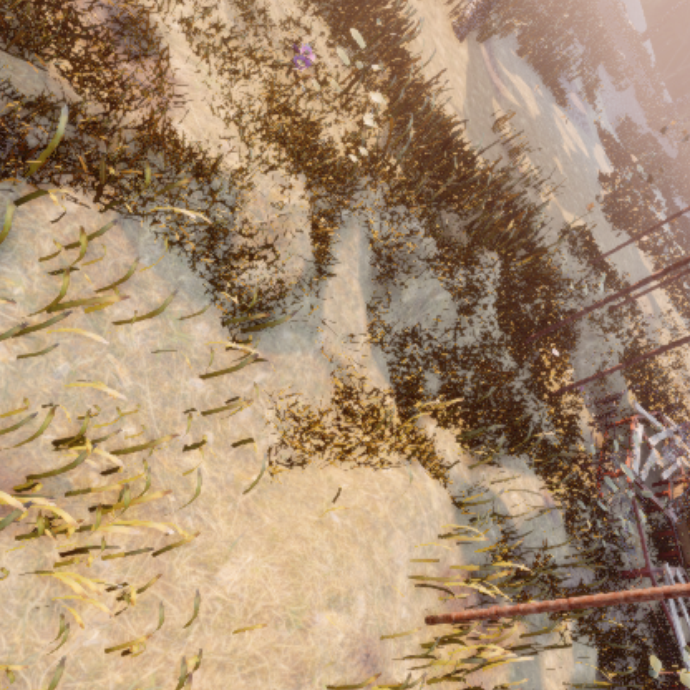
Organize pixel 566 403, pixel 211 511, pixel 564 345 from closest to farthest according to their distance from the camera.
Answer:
pixel 211 511, pixel 566 403, pixel 564 345

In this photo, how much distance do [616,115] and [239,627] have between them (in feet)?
187

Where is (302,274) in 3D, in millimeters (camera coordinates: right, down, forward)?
(-809, -1326, 10392)

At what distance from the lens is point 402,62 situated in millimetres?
17222

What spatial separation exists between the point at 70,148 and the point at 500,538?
10933 mm

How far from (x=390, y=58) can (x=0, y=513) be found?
1616 centimetres

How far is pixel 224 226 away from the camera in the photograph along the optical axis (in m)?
9.29

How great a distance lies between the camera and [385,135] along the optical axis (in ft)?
49.4

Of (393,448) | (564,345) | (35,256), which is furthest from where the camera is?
(564,345)

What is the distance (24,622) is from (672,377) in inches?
1072

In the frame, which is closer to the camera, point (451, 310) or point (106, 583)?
point (106, 583)

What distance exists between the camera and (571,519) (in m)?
15.2

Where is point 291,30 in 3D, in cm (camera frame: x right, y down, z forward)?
(-128, -751, 1332)

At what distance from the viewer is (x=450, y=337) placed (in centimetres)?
1453

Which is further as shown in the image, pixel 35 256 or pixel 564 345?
pixel 564 345

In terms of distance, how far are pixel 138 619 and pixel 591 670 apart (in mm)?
11316

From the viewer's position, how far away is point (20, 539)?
5.60 metres

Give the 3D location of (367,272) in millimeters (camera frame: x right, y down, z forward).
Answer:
(538, -1649, 12600)

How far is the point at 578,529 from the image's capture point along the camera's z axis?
14.9m

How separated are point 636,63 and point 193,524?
90.3 m

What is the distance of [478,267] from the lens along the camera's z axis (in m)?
14.6

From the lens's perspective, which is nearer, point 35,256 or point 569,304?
point 35,256

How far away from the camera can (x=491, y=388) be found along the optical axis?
14.0m
